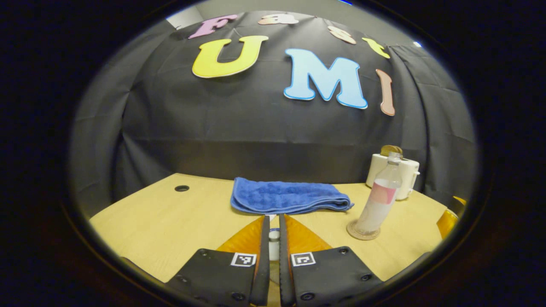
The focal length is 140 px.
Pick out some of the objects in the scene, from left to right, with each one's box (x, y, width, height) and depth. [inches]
- blue towel: [231, 177, 123, 37]; 15.5 in
- blue letter M: [284, 49, 84, 60]; 18.3 in
- round cork coaster: [346, 220, 34, 20]; 9.5 in
- clear plastic bottle: [354, 152, 48, 87]; 7.0 in

